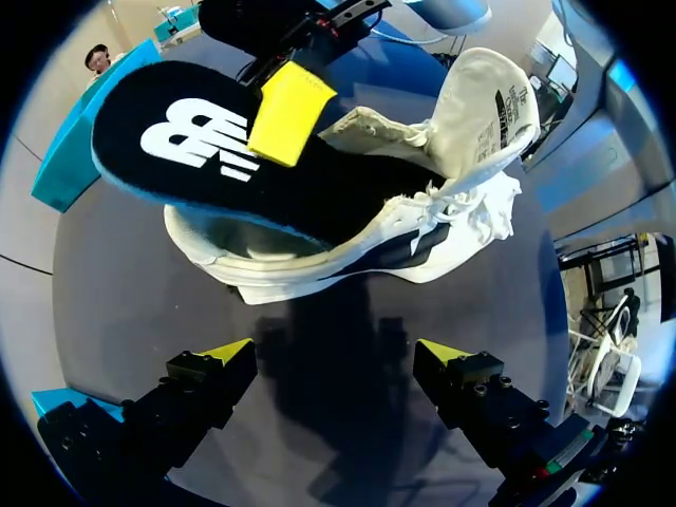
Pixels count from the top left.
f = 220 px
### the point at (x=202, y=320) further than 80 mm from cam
yes

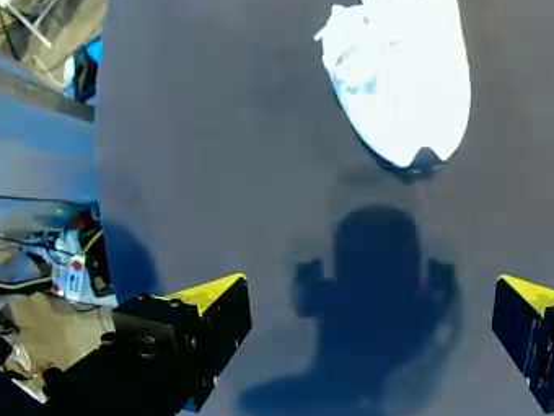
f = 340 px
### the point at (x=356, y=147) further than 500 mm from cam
no

